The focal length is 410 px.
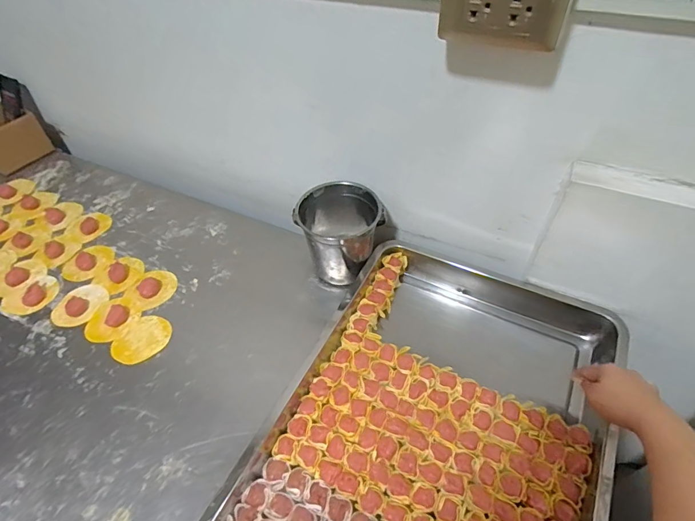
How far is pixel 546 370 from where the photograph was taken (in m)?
0.609

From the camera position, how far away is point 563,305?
66.8 cm

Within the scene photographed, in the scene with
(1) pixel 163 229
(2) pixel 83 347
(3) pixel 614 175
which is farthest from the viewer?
(1) pixel 163 229

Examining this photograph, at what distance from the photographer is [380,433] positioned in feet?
1.716

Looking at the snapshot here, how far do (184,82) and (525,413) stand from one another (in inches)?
34.31

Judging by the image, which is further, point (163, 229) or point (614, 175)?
point (163, 229)

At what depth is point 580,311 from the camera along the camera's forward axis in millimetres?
653

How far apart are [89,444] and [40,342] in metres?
0.214

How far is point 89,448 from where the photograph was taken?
1.826 ft

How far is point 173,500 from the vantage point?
51.2 cm

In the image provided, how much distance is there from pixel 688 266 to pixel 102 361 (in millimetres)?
844

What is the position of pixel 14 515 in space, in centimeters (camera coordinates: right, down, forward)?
(-41.3, 31.6, 51.2)

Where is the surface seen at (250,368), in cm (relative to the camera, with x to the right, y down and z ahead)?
(-14.9, 16.5, 63.0)

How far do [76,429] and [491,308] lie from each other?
0.644 metres

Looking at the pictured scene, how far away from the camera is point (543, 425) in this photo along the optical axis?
51.6 cm

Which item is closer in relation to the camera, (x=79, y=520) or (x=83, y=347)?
(x=79, y=520)

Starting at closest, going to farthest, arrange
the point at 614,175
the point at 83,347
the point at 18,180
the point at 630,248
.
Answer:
the point at 614,175 < the point at 630,248 < the point at 83,347 < the point at 18,180

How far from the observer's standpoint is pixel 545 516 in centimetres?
45.9

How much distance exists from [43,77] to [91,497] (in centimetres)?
91.5

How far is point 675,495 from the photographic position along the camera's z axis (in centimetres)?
32.1

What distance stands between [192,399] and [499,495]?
0.424 m

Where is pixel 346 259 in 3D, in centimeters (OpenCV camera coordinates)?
(-0.1, -0.2, 68.0)
